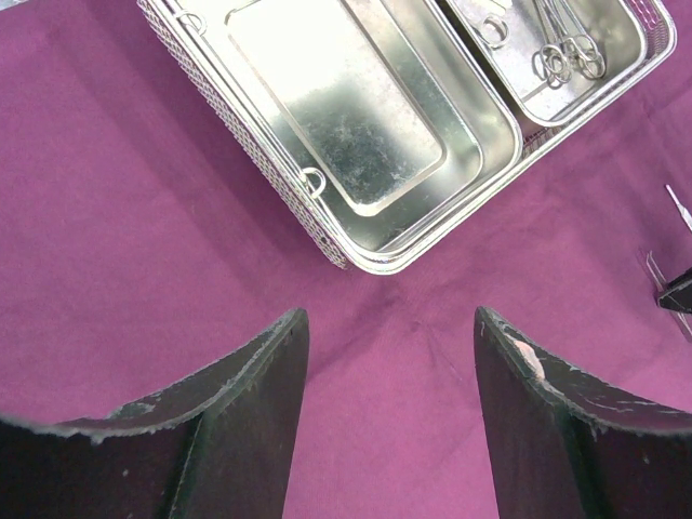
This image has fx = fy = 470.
How big is the gap between the gripper tips and the matte purple cloth @ x=125, y=254? Reply in plain English. -> Distance from the claw tips to the matte purple cloth @ x=125, y=254 is estimated at 219 millimetres.
